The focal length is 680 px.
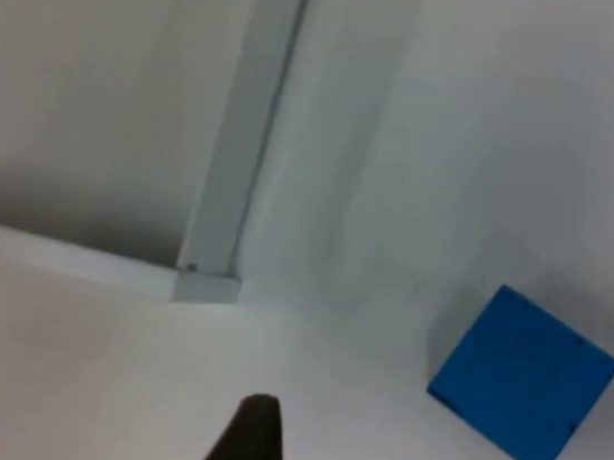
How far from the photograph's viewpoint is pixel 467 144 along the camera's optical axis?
319mm

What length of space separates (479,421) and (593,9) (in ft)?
0.670

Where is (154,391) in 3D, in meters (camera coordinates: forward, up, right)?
(0.312, -0.074, -0.070)

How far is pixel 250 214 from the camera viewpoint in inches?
12.97

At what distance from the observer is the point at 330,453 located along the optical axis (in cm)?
29.0

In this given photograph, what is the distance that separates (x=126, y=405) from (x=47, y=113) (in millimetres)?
161

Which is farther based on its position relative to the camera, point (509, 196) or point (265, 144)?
point (265, 144)

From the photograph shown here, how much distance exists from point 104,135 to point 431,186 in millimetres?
168

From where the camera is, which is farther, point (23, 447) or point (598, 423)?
point (23, 447)

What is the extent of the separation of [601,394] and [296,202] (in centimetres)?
15.6

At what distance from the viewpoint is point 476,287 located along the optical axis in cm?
30.0

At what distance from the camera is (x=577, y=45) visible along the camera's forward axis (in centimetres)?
32.3

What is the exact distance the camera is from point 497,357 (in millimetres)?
249

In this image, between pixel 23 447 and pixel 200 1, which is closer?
pixel 23 447

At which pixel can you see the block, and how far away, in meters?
(522, 379), 0.244 meters

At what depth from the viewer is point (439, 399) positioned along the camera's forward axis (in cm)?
25.1

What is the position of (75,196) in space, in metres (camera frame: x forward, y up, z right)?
(0.349, 0.017, -0.117)

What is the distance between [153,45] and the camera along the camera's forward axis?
365mm
